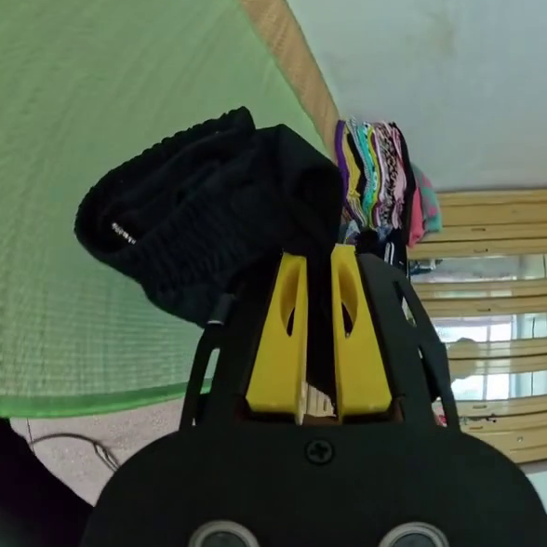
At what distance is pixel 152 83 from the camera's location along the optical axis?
11.58 inches

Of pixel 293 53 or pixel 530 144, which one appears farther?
pixel 530 144

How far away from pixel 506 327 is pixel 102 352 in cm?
195.3

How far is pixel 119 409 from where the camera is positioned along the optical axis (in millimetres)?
269

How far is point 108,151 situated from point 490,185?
80.69 inches

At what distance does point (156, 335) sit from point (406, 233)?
120.4 centimetres

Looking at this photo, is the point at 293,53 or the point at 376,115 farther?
the point at 376,115

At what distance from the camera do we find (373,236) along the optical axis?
90.5cm

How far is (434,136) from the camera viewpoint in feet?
3.471

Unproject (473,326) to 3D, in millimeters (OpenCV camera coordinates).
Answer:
(1263, 365, 1347)

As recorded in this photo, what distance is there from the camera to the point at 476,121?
0.864 m

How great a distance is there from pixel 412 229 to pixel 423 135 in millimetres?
509

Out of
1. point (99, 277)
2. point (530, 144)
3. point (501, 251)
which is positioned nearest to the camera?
point (99, 277)

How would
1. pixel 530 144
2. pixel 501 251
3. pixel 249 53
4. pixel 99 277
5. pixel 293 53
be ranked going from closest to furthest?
pixel 99 277 < pixel 249 53 < pixel 293 53 < pixel 530 144 < pixel 501 251

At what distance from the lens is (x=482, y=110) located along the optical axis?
2.588ft

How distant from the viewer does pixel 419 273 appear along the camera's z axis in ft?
5.139

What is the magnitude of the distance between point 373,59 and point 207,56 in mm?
727

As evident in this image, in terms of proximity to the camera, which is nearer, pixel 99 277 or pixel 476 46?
pixel 99 277

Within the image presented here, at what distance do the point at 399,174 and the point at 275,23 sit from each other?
691 mm

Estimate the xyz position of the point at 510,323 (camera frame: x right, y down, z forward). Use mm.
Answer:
(1501, 358, 1221)

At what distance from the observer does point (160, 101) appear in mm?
315

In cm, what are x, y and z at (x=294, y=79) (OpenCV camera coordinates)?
(4.1, -58.3, 65.9)

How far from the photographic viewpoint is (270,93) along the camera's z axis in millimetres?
558
